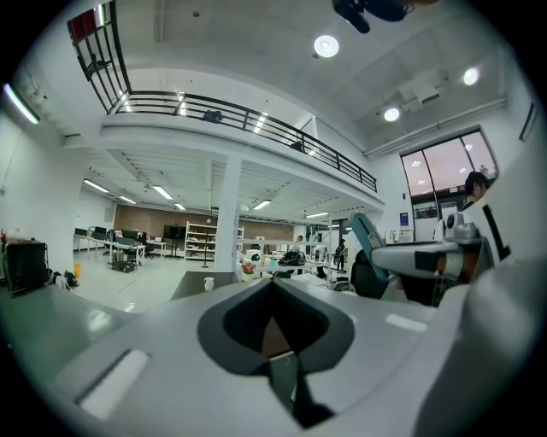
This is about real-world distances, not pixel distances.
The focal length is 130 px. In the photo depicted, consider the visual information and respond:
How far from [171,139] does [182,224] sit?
5.433 metres

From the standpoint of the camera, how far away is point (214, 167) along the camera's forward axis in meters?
2.429

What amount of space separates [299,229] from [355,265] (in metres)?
5.226

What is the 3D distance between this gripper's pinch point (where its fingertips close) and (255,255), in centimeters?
267.3

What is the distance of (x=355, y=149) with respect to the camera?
4012 mm

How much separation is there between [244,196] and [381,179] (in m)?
5.305

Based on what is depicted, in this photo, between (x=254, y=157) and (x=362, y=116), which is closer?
(x=254, y=157)

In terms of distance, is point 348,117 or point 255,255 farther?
point 348,117

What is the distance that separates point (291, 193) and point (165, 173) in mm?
3416

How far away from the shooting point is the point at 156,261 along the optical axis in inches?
158.61

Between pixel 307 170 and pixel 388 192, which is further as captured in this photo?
pixel 388 192

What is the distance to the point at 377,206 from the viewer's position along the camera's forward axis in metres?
3.634

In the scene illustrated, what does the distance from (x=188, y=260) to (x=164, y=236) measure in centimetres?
170.2

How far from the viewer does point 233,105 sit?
1.907m

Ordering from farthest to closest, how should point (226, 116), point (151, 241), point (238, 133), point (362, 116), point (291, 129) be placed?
1. point (151, 241)
2. point (362, 116)
3. point (291, 129)
4. point (226, 116)
5. point (238, 133)

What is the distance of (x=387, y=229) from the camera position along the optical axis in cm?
370.0

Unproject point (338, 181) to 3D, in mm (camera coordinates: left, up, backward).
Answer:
(-1528, 837, -2654)

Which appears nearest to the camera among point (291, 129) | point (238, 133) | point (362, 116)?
point (238, 133)

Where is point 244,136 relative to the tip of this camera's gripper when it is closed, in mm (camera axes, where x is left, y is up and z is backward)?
(401, 1255, -1564)

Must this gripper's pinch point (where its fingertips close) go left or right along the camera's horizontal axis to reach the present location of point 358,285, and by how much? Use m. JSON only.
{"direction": "right", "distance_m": 0.869}

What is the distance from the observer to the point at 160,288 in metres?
2.264

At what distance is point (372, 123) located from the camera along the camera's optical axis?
355.7 centimetres

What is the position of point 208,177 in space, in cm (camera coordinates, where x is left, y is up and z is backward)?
(130.6, 84.2, -246.3)

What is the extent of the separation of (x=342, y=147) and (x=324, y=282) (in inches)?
158.37

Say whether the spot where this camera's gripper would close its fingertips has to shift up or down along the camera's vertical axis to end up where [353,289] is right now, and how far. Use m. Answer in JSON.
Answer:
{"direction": "down", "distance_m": 0.605}

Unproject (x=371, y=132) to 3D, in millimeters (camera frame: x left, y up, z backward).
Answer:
(-4203, 3603, -3999)

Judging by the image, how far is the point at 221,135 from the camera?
5.113 ft
